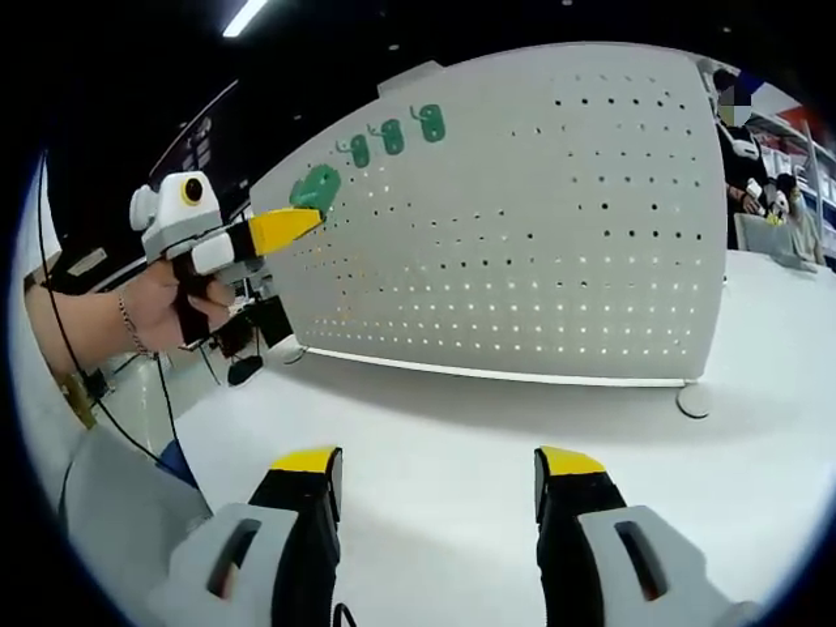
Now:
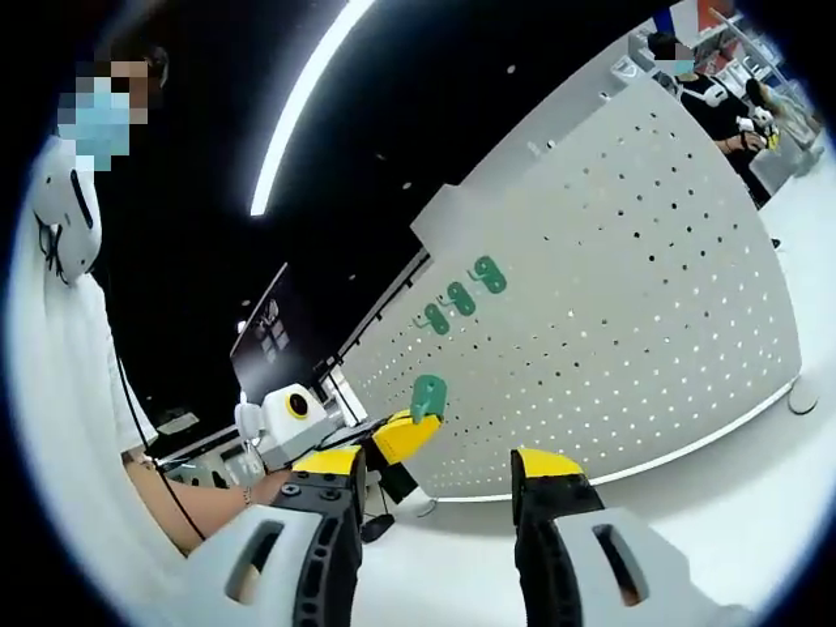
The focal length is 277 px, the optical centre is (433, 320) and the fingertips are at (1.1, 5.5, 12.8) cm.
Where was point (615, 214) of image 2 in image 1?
[590, 150]
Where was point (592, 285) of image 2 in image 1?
[531, 191]
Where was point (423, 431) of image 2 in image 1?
[301, 223]
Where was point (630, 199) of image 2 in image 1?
[612, 147]
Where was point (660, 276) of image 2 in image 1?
[604, 226]
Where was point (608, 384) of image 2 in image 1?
[509, 296]
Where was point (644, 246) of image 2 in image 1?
[602, 192]
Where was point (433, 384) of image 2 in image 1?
[327, 177]
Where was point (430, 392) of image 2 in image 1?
[321, 184]
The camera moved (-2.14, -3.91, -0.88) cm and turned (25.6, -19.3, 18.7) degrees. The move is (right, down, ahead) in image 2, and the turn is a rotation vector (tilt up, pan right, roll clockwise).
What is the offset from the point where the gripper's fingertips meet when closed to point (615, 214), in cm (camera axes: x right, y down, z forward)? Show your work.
In image 1: (590, 150)
Lens distortion: too large to triangulate
Depth by eye ≈ 20.6 cm
Right of the camera ≈ 17.2 cm
Down from the camera ≈ -10.0 cm
From the fingertips = (right, down, depth) - fingertips = (17.2, -10.0, 20.6) - (1.1, 5.5, 12.8) = (16.1, -15.5, 7.8) cm
Between the fingers? no
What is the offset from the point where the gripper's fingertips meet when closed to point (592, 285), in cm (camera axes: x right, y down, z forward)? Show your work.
In image 1: (531, 191)
Lens distortion: too large to triangulate
Depth by eye ≈ 24.1 cm
Right of the camera ≈ 15.8 cm
Down from the camera ≈ -3.5 cm
From the fingertips = (right, down, depth) - fingertips = (15.8, -3.5, 24.1) - (1.1, 5.5, 12.8) = (14.7, -9.0, 11.3) cm
Between the fingers? no
